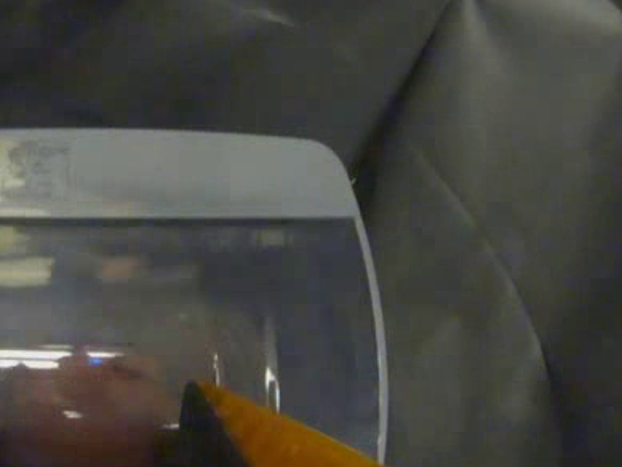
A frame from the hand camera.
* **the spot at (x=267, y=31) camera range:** 69 centimetres
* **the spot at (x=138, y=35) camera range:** 68 centimetres
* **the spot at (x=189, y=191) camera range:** 31 centimetres
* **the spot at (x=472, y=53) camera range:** 59 centimetres
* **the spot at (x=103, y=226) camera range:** 29 centimetres
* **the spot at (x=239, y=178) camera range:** 33 centimetres
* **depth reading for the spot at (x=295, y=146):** 36 centimetres
